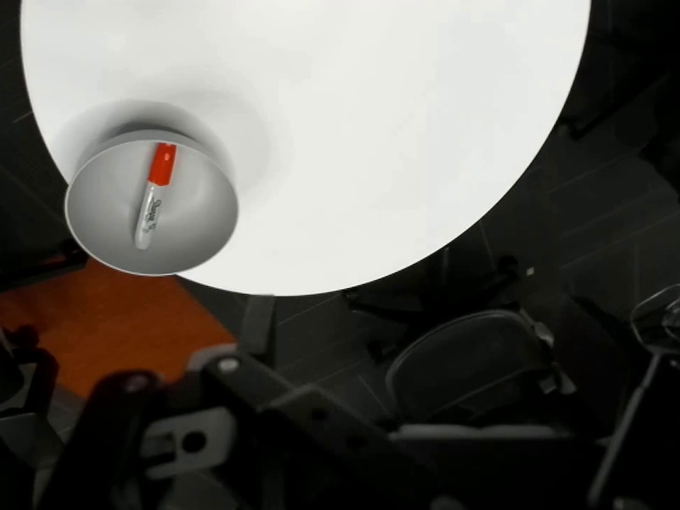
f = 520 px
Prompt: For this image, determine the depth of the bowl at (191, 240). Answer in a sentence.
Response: The picture puts the bowl at (191, 240) at a depth of 58.7 cm.

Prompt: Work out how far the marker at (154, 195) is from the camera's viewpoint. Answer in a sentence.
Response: In this image, the depth of the marker at (154, 195) is roughly 55.1 cm.

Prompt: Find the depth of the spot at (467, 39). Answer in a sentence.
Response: From the look of it, the spot at (467, 39) is 55.9 cm from the camera.

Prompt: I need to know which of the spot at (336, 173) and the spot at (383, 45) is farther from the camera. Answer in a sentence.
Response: Between the spot at (336, 173) and the spot at (383, 45), the one lying at greater depth is the spot at (336, 173).

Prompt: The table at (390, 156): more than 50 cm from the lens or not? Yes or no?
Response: Yes.

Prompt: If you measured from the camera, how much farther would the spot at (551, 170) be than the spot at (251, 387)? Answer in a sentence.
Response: The depth gap between the spot at (251, 387) and the farther spot at (551, 170) is 161.7 cm.

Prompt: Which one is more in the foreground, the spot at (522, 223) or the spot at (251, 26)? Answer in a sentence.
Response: Of the spot at (522, 223) and the spot at (251, 26), the shallower in depth is the spot at (251, 26).

